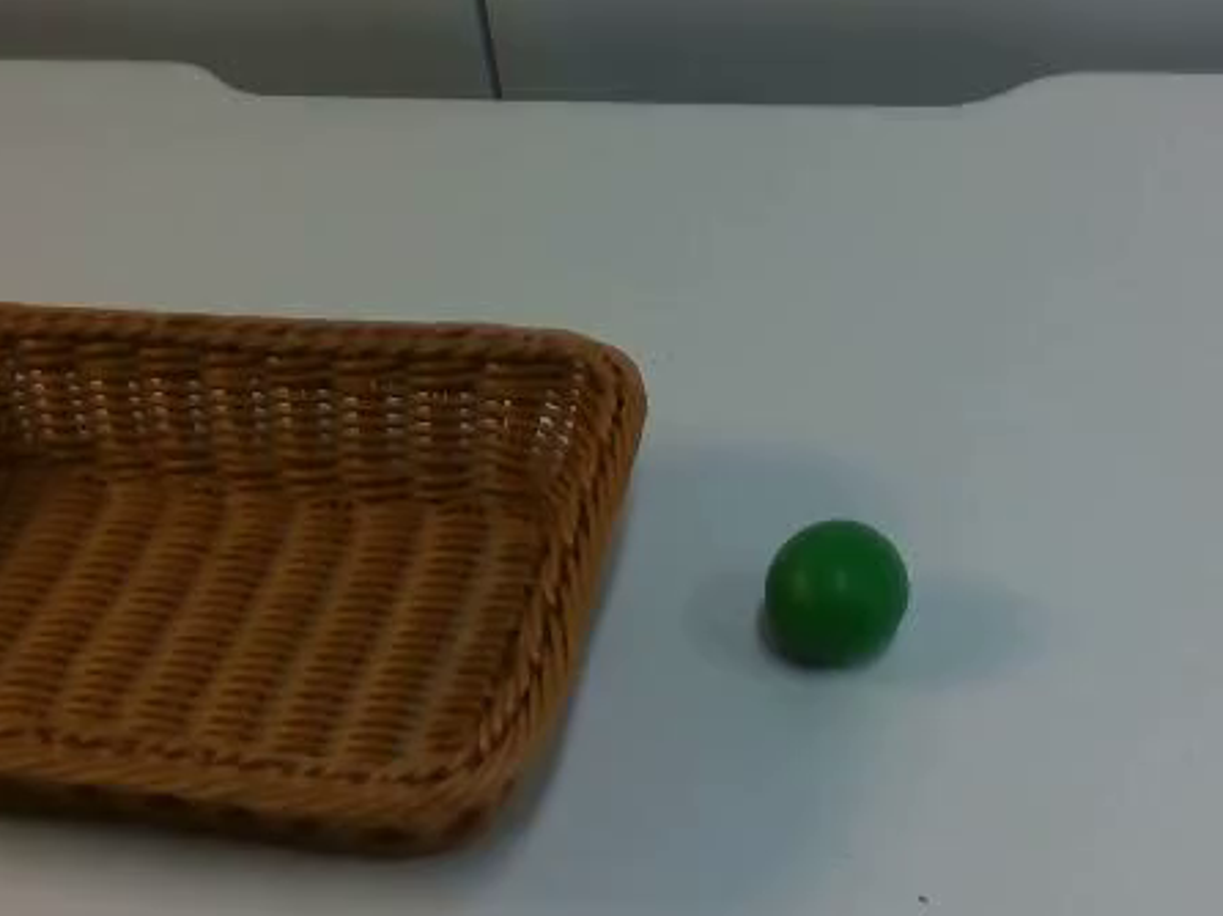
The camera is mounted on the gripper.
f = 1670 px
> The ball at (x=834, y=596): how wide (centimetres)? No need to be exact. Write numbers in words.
four centimetres
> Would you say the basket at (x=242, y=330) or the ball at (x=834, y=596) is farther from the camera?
the basket
